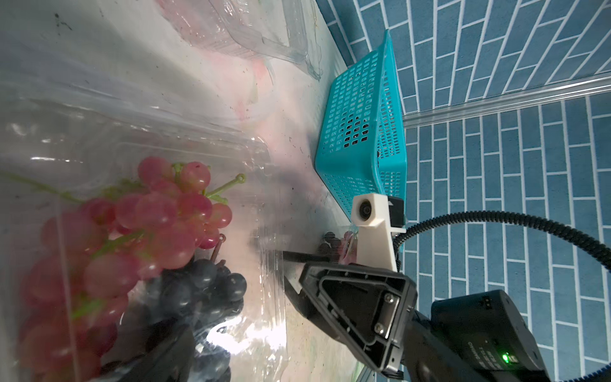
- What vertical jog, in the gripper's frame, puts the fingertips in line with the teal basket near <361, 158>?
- up: 1.1 centimetres
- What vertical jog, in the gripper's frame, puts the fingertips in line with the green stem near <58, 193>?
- up: 4.3 centimetres
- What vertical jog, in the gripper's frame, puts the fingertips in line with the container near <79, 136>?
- up: 6.6 centimetres
